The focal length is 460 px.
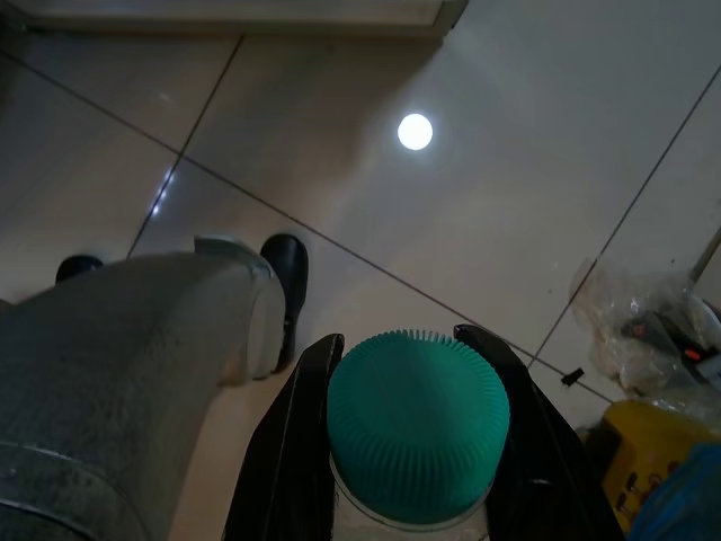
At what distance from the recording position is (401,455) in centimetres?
6.2

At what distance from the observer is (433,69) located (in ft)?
2.023

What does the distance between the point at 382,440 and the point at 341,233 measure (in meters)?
0.575

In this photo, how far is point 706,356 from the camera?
2.021 ft

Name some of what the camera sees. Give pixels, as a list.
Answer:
- tiled floor (472, 191)

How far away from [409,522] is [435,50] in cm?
64.5

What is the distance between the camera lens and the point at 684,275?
646 mm

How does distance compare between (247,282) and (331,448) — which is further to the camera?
(247,282)

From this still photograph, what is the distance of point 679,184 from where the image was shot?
649mm

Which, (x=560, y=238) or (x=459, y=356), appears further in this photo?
(x=560, y=238)

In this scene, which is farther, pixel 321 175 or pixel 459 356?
pixel 321 175

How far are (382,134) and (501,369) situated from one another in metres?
0.578

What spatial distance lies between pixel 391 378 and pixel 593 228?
664mm

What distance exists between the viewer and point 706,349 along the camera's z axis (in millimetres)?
615

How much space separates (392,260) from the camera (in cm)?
64.1

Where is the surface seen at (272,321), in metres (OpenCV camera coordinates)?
(-0.072, 0.047, 0.366)

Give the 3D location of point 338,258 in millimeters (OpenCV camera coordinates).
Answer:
(-31, -7, 639)

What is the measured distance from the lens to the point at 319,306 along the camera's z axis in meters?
0.648
